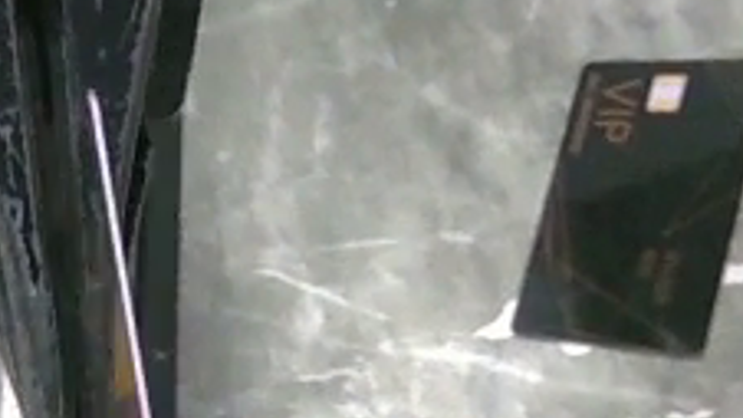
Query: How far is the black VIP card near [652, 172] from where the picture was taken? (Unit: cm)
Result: 35.1 cm
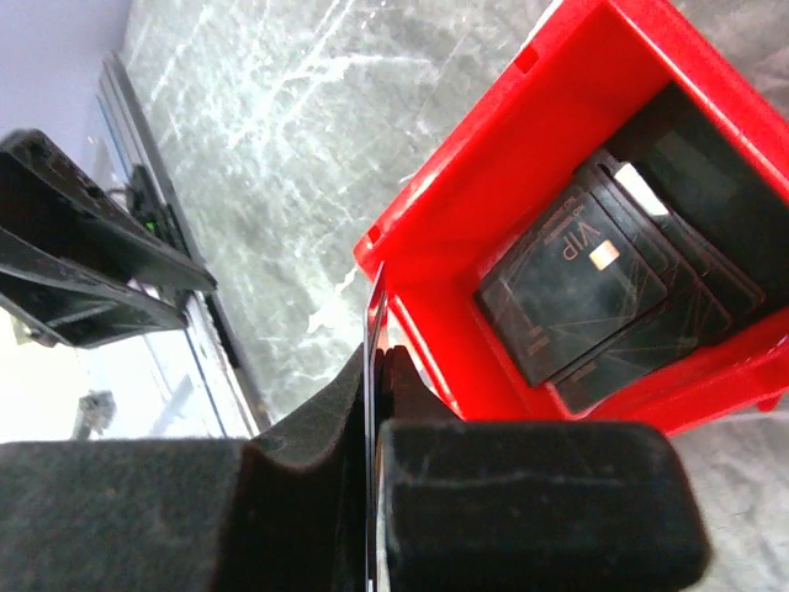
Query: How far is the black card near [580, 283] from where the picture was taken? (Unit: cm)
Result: 21.0 cm
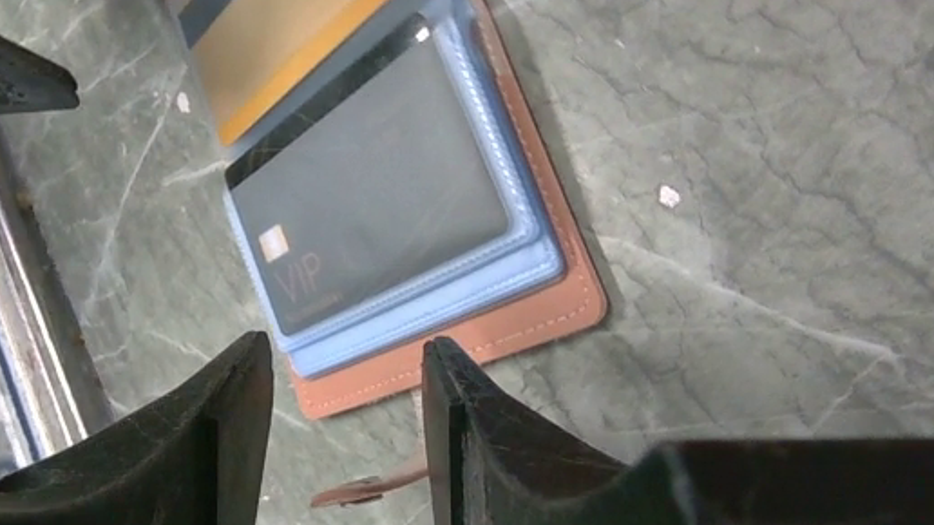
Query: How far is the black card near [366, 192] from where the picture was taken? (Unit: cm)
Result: 17.8 cm
